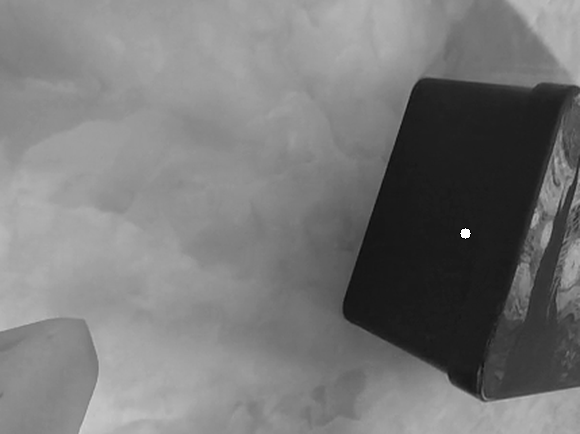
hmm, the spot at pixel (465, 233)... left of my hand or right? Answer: Right
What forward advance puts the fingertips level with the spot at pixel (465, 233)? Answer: 110 mm
